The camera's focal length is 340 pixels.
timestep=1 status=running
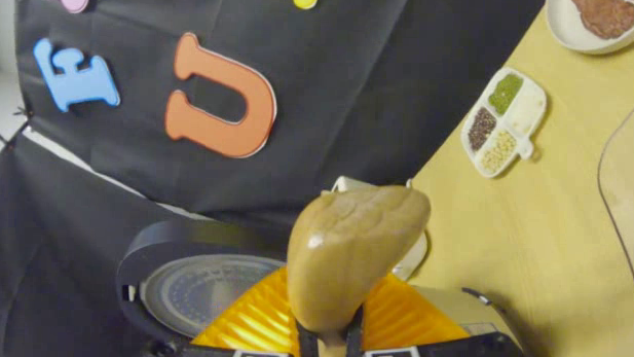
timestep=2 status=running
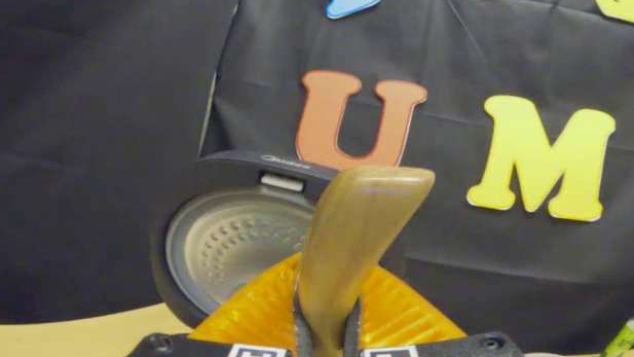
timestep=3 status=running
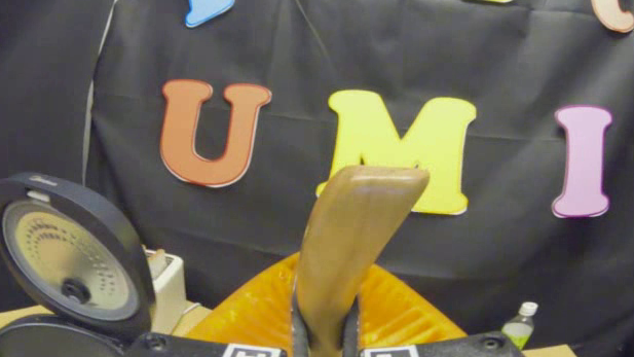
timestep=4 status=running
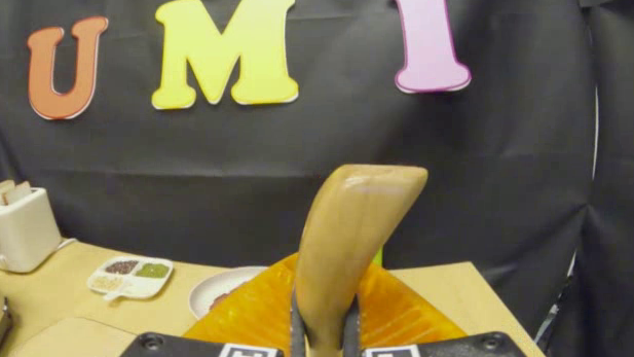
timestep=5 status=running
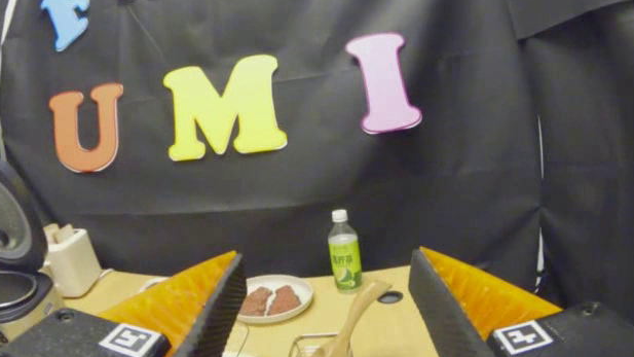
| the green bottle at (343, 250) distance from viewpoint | 67.1 cm |
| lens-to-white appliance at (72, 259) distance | 64.1 cm |
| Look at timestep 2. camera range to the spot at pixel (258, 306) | 10.4 cm |
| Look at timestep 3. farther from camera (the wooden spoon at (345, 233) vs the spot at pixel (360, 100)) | the spot at pixel (360, 100) |
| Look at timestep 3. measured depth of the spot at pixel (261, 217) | 78.9 cm |
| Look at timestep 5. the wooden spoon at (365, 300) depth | 39.4 cm |
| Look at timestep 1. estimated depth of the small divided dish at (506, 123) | 42.0 cm |
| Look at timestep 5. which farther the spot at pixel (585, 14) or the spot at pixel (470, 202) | the spot at pixel (470, 202) |
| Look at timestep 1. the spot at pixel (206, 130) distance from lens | 77.9 cm |
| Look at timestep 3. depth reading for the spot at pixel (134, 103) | 82.9 cm |
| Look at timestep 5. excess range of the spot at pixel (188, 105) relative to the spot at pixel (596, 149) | 27.1 cm |
